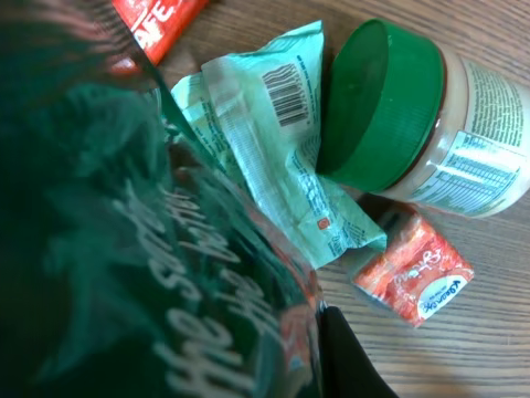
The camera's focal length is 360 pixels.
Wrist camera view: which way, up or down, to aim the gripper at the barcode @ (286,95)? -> up
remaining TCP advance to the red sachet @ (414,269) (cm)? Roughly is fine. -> 10
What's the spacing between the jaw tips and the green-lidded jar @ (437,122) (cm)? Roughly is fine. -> 8
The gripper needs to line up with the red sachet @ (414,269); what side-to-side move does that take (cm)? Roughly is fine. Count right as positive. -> 6
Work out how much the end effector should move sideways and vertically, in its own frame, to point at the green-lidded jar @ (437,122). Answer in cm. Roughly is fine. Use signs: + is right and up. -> [5, 4]
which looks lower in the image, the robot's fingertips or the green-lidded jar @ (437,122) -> the robot's fingertips
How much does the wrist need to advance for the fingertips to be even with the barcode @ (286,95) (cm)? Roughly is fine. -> 7
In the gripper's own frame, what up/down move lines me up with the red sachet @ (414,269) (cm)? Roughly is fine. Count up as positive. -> -6
